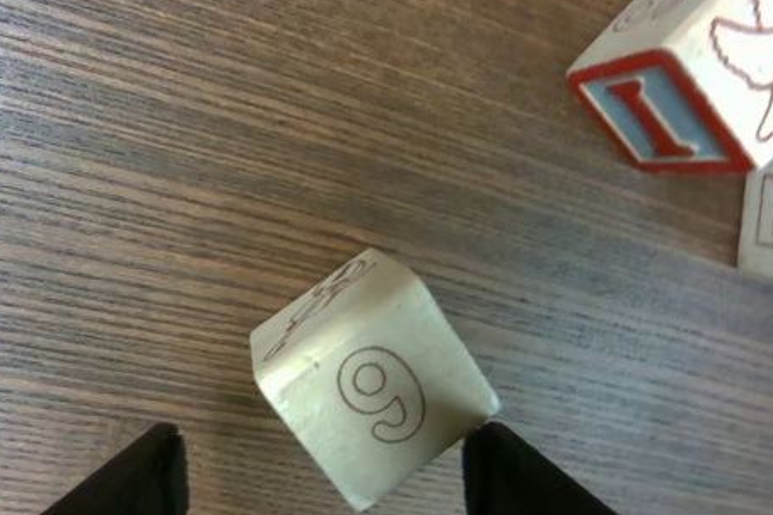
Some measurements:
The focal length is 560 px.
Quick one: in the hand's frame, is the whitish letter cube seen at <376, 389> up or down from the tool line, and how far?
up: 1.6 centimetres
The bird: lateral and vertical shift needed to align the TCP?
right: 7.2 centimetres, up: 6.3 centimetres
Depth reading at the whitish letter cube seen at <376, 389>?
8.6 centimetres
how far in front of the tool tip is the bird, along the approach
2.5 centimetres
